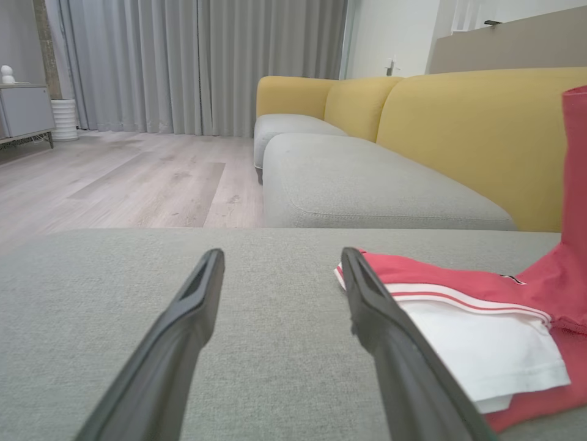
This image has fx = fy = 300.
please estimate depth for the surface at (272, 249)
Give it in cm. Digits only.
36.7
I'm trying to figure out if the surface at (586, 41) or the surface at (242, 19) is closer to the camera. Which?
surface at (586, 41)
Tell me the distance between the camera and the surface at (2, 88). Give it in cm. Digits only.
182.6
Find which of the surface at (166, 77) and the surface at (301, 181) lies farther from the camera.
surface at (166, 77)
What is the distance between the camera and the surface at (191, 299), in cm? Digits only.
7.7
